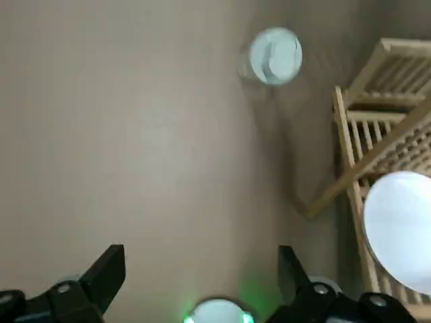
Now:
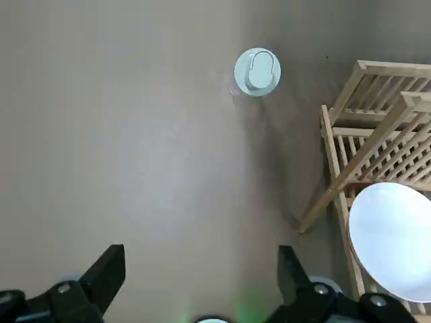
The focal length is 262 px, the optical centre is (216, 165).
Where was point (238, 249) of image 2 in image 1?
[245, 235]
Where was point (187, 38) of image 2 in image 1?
[192, 13]
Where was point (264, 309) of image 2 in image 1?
[269, 291]
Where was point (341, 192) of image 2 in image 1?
[355, 182]
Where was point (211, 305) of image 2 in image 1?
[217, 287]
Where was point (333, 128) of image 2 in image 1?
[347, 112]
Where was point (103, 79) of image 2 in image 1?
[100, 59]
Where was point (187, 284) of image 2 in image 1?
[193, 268]
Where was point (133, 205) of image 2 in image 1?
[137, 192]
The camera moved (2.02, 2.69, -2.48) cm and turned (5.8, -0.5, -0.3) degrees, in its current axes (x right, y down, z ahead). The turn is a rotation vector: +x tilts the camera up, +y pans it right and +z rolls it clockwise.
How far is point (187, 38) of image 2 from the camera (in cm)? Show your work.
Match in image 1: (192, 13)
Lens distortion: small
Without the rotation = (192, 13) rotated by (-5.8, 0.5, 0.3) degrees = (196, 47)
Disparity in x = 196 - 187 = 9 px, too small to triangulate
Depth ≈ 52.7 cm
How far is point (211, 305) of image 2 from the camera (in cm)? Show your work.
Match in image 1: (217, 287)
Lens distortion: small
Without the rotation = (217, 287) rotated by (-5.8, 0.5, 0.3) degrees = (219, 321)
Disparity in y = 321 - 305 = 16 px
Pixels from centre = 321 - 165 = 156 px
Depth = (focal length × move down - pixels from centre × move ahead) / disparity = (262 × 2.69 - 156 × (-2.48)) / 16 = (704.78 - (-386.88)) / 16 = 1091.66 / 16 = 68.2 cm
